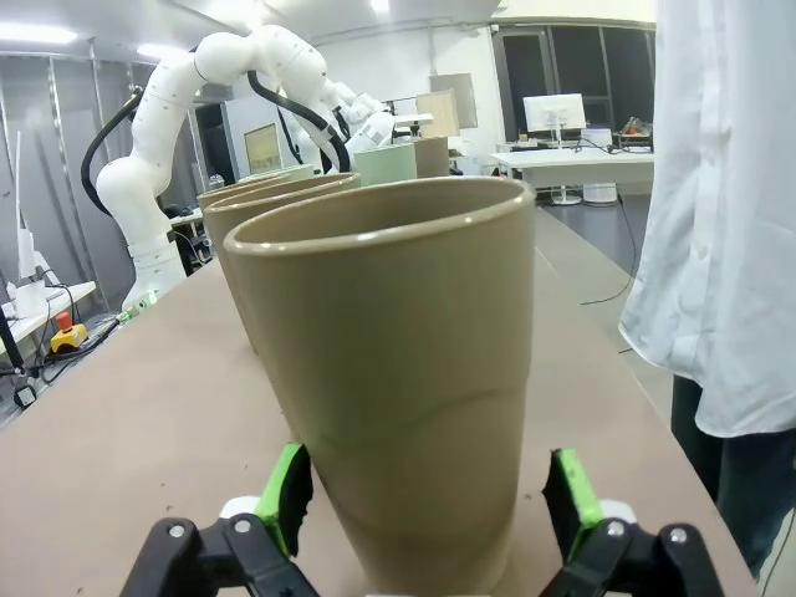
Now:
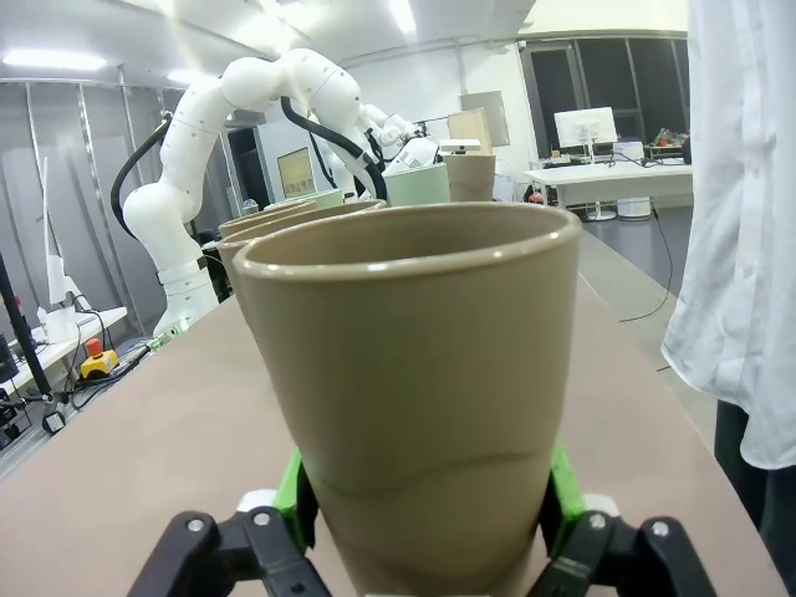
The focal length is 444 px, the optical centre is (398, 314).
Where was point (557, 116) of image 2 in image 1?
[526, 100]
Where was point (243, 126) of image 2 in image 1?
[210, 101]
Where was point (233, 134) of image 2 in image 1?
[200, 110]
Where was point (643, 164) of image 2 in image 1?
[610, 151]
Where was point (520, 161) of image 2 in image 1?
[487, 143]
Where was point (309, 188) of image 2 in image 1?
[275, 164]
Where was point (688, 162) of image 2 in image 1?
[652, 150]
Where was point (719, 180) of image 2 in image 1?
[677, 168]
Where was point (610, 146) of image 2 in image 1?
[578, 132]
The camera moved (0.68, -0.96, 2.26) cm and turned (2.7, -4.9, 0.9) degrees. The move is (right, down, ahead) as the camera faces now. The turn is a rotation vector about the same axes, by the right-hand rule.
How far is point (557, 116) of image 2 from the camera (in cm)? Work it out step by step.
Same point in image 1: (526, 100)
Lens distortion: too large to triangulate
Depth ≈ 459.2 cm
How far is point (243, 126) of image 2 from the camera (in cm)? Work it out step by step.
Same point in image 1: (210, 101)
Lens distortion: too large to triangulate
Depth ≈ 506.1 cm
